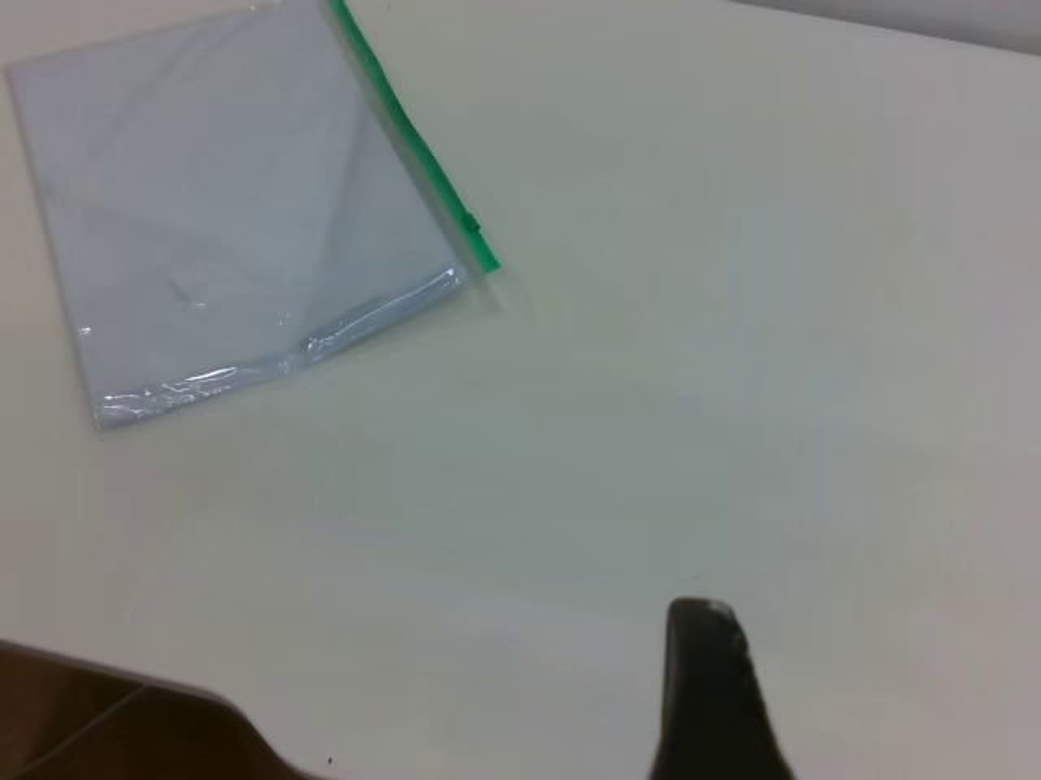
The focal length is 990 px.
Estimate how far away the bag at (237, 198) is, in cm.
59.7
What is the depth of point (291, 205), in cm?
61.6
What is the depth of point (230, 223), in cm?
60.7
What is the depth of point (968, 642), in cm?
48.5
